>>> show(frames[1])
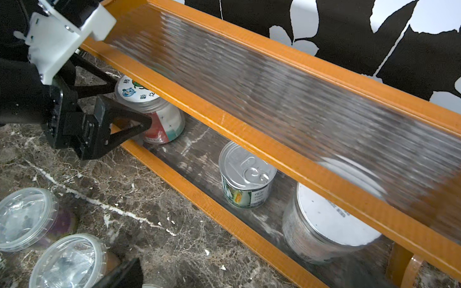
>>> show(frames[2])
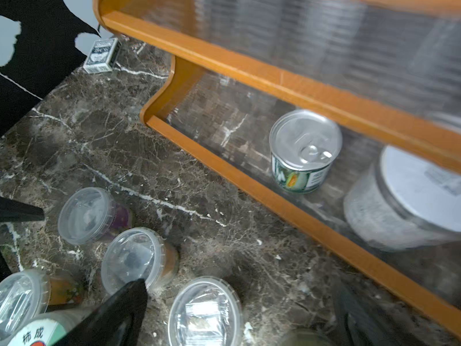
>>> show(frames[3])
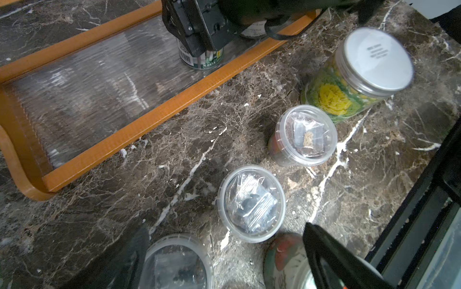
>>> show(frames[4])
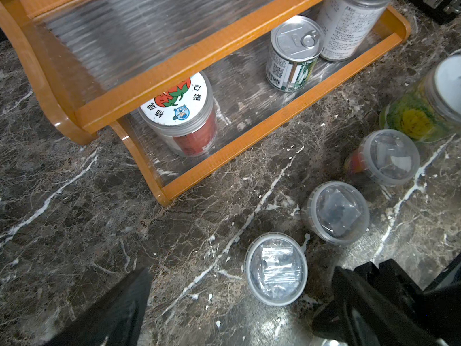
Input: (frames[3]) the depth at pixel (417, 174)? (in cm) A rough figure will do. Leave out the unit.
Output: 26
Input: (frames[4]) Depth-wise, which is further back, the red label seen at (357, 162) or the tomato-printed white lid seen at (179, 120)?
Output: red label
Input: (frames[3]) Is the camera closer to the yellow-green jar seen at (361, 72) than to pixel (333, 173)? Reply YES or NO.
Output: YES
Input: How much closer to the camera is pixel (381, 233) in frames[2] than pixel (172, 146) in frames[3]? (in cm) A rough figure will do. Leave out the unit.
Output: 6
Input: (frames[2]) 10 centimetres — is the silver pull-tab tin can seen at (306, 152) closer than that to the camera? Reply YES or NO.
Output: NO
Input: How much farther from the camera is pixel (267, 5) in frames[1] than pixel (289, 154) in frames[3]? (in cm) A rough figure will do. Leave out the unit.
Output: 34
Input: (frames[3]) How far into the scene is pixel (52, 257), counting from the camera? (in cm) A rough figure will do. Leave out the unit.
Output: 18
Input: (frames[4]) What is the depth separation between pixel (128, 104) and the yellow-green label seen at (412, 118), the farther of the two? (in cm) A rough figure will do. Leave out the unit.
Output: 10
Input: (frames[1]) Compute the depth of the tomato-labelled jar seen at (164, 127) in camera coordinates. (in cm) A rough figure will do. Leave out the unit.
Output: 34
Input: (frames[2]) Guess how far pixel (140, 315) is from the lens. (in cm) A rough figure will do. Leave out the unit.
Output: 9
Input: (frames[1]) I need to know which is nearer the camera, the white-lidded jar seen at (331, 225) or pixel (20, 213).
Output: white-lidded jar seen at (331, 225)
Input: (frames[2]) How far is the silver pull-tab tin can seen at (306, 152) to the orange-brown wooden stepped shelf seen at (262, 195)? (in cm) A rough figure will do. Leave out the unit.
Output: 8
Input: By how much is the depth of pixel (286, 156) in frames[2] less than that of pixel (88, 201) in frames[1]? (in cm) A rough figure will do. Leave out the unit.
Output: 13
